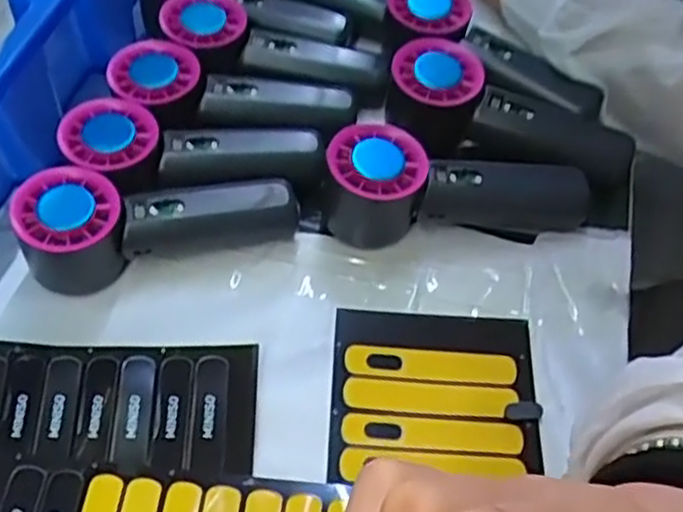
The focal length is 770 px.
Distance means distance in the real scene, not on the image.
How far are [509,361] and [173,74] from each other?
0.875 ft

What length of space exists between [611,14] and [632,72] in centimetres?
4.4

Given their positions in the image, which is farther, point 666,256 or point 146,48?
point 666,256

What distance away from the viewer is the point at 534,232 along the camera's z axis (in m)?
0.465

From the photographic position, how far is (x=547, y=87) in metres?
0.505

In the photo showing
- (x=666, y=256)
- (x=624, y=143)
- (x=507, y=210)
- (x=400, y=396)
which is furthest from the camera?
(x=666, y=256)

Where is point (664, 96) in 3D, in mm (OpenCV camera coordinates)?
(201, -99, 484)

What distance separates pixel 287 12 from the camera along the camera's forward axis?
541 millimetres

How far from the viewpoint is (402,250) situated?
0.460 metres

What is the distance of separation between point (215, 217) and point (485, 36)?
22.9 cm

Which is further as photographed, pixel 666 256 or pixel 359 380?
pixel 666 256

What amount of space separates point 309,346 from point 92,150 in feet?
0.557

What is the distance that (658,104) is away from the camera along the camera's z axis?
486mm

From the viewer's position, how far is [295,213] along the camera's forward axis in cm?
45.1

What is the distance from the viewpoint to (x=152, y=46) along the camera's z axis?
0.481 meters

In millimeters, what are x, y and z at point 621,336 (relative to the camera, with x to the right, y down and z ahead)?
(154, 44, 427)

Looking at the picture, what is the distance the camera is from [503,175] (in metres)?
0.450

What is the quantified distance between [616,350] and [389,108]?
0.202 m

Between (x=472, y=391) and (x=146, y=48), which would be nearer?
(x=472, y=391)

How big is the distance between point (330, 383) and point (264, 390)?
0.116 feet

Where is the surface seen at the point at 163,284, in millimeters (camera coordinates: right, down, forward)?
(-102, 16, 437)

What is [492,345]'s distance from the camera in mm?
422

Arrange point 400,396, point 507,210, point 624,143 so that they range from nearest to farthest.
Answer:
point 400,396 < point 507,210 < point 624,143
